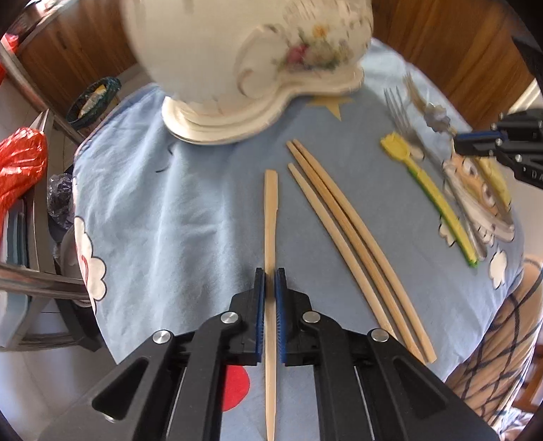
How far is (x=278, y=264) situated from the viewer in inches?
5.00

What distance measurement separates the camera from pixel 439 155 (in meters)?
0.15

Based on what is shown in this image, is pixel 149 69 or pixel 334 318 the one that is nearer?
pixel 149 69

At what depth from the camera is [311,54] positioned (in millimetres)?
109

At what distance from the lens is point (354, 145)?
0.15m

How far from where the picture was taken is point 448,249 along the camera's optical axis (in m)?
0.13

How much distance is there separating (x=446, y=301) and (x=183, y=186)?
0.695 feet

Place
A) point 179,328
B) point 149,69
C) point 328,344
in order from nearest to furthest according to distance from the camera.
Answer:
point 328,344
point 149,69
point 179,328

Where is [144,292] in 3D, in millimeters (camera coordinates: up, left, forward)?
(-47, 83, 119)

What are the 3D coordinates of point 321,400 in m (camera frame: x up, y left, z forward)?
(-0.049, -0.014, 0.043)

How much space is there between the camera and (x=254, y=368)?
0.355 ft

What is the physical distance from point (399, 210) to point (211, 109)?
14.6 cm

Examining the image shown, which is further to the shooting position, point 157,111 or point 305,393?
point 157,111

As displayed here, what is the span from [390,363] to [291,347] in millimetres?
34

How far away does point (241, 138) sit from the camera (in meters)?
0.14

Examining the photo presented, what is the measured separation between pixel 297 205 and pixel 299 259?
1.35 inches

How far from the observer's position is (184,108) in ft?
0.42

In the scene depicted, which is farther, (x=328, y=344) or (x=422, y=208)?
(x=422, y=208)

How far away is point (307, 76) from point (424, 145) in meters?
0.12

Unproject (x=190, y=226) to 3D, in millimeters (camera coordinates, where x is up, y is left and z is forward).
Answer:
(-4, 50, 128)

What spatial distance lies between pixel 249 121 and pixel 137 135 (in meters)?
0.10

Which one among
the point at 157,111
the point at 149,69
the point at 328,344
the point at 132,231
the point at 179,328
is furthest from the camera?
the point at 157,111

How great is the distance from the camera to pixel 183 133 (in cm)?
13.5
